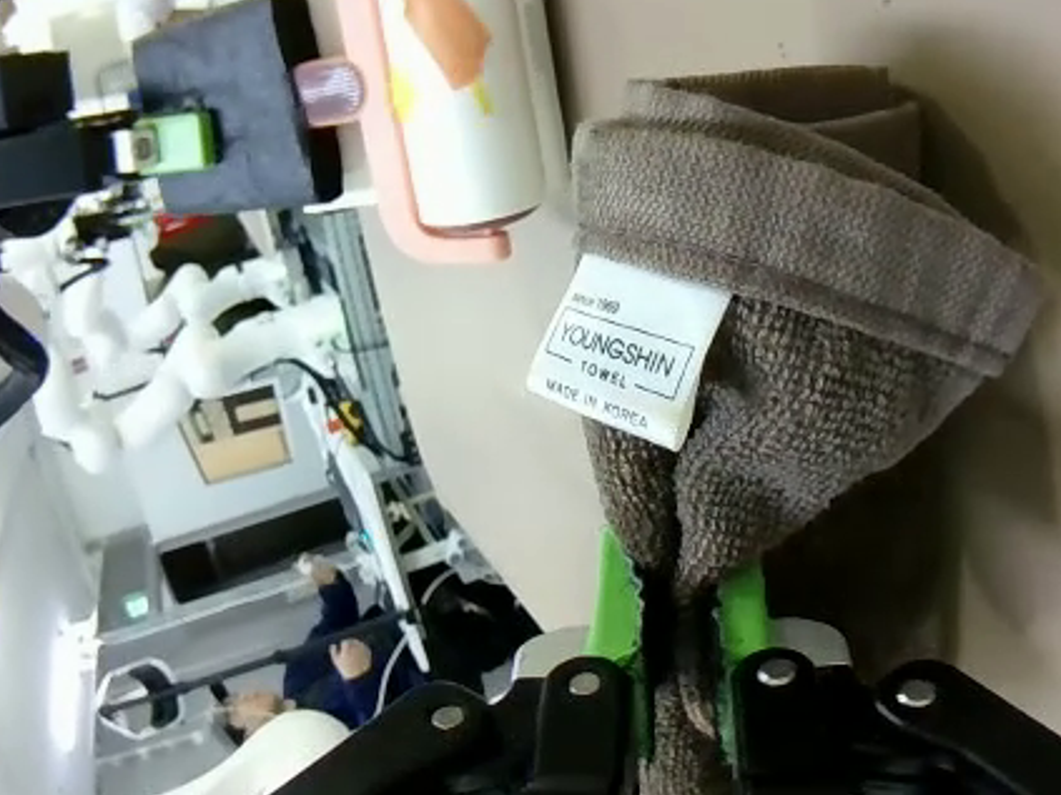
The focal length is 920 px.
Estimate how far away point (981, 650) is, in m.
0.20
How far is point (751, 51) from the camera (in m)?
0.22
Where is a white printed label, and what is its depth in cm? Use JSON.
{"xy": [633, 349], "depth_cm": 12.1}
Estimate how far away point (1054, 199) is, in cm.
15.5
